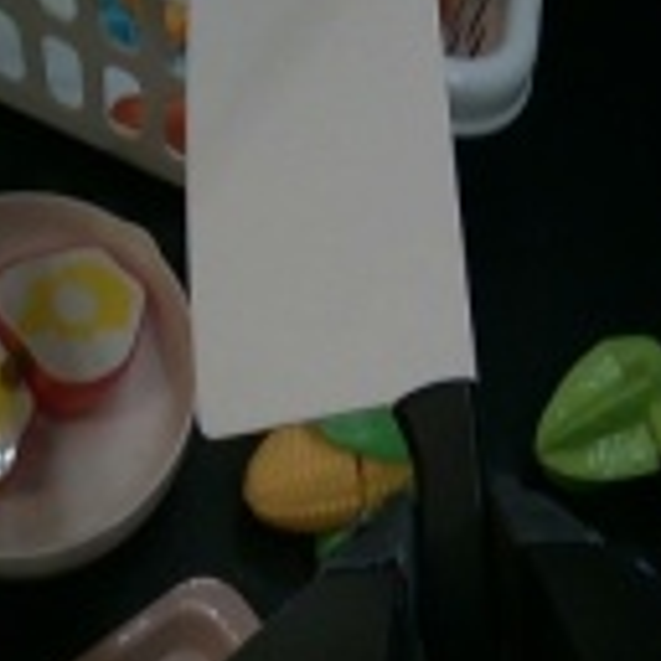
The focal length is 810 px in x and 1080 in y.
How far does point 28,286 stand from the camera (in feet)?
1.001

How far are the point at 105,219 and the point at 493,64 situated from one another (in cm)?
15.1

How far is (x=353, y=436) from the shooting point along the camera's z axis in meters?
0.302

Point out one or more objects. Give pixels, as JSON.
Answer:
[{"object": "cleaver", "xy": [333, 111]}]

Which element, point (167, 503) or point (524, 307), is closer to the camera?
point (167, 503)

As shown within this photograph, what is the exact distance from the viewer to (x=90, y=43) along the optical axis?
0.339m

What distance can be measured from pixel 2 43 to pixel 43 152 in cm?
3.6

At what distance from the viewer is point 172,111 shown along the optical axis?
347 millimetres

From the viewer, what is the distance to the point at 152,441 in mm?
306

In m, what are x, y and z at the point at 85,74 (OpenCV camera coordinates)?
(-0.099, -0.077, 0.348)

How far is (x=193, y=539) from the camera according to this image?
29.9cm

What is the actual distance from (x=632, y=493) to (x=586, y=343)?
0.064m

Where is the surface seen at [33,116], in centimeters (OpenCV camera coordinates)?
(-13.1, -7.0, 38.2)

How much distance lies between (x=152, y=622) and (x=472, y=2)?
262 millimetres

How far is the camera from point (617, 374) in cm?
33.8

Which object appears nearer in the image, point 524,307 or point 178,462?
point 178,462

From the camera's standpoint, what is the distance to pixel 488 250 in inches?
15.92
